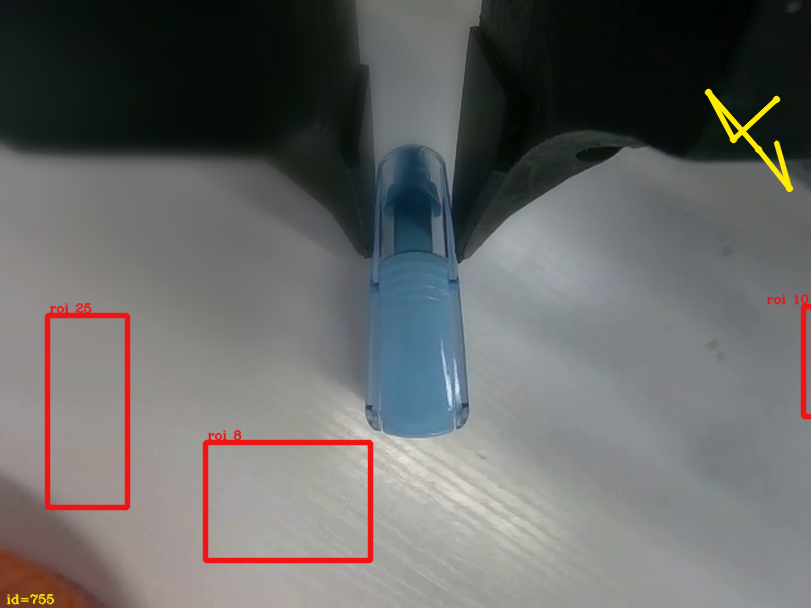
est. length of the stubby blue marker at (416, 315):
0.084 m
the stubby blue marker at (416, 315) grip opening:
0.025 m
